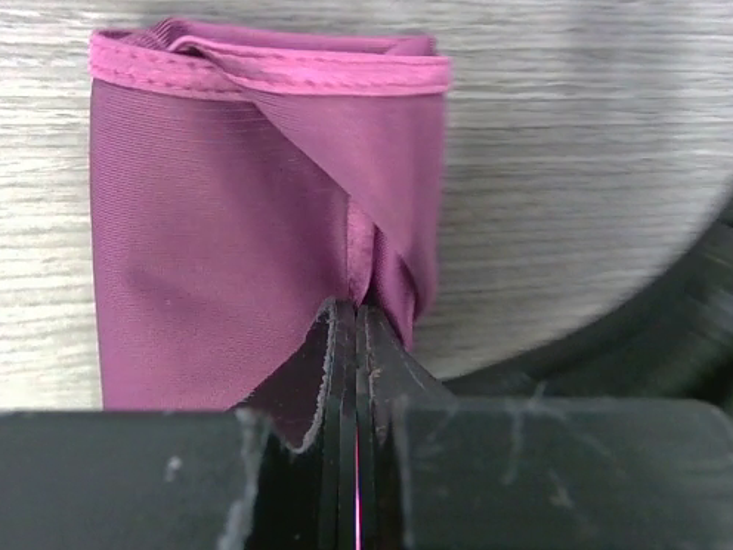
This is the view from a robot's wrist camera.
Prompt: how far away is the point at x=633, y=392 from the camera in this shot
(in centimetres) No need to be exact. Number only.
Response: 8

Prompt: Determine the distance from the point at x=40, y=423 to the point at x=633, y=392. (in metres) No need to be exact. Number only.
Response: 0.08

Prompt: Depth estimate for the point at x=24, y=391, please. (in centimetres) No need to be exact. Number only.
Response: 15

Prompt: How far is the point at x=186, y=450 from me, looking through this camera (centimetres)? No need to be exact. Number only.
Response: 3

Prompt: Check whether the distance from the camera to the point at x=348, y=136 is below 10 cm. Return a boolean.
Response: false

